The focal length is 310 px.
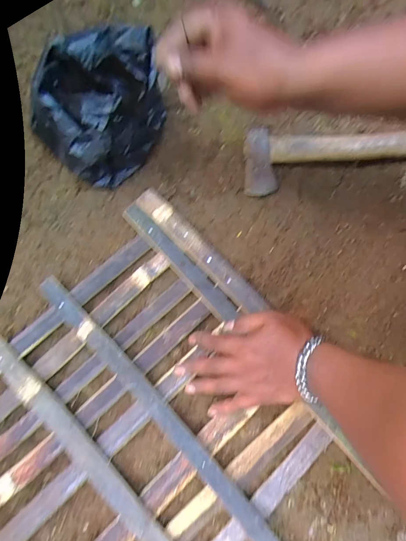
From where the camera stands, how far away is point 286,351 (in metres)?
0.345

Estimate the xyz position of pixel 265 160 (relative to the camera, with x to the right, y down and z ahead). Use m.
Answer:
(0.090, -0.157, 0.443)

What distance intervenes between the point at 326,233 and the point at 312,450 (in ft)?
0.916

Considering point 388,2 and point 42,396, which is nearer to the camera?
point 42,396

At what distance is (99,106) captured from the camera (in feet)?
1.148

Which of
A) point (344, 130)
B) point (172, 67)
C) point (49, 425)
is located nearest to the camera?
point (172, 67)

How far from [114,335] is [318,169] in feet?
1.214

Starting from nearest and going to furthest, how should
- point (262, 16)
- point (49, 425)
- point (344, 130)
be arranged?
1. point (49, 425)
2. point (344, 130)
3. point (262, 16)

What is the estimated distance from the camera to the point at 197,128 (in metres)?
0.474

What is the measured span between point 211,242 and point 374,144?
26.4 centimetres

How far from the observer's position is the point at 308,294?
0.425 meters

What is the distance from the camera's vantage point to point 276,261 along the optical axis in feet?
1.416

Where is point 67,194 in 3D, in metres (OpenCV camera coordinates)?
(-0.202, -0.113, 0.460)

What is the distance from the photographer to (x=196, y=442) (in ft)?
1.204

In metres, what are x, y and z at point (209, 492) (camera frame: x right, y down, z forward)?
(0.008, 0.266, 0.369)

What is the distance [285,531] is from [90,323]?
0.346 meters

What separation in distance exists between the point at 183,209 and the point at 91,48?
228mm

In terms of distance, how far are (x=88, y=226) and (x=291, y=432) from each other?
1.277 ft

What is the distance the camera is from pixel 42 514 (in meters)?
0.373

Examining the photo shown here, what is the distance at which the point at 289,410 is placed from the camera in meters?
0.390

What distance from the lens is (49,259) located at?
0.443m

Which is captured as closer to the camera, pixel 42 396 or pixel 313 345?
pixel 313 345
